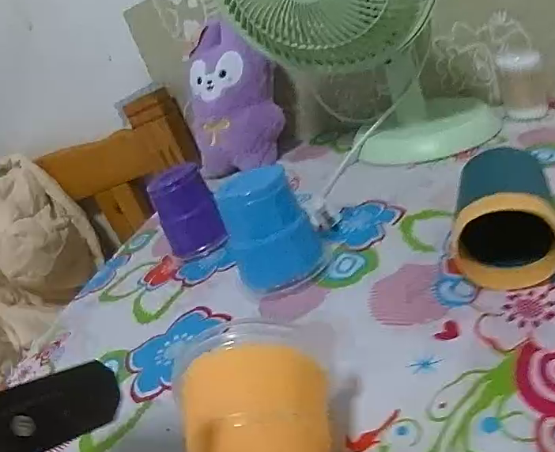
Measured in 3D, the distance from the teal cup at (504, 232) to the point at (4, 412) is 0.304 meters.
The orange cup at (261, 439) lies at roughly 0.167 meters from the camera.
From the camera's viewpoint, the farther of the teal cup at (504, 232) and the bench at (127, 161) is the bench.
From the viewpoint of this photo, the point at (30, 434) is 0.101 meters away.
From the viewpoint of this photo, the point at (73, 373) is 0.122 meters away.
Between the bench at (127, 161) and the orange cup at (261, 439), the distance is 0.696 meters.
Looking through the camera, the point at (368, 435) is about 0.212 meters away.
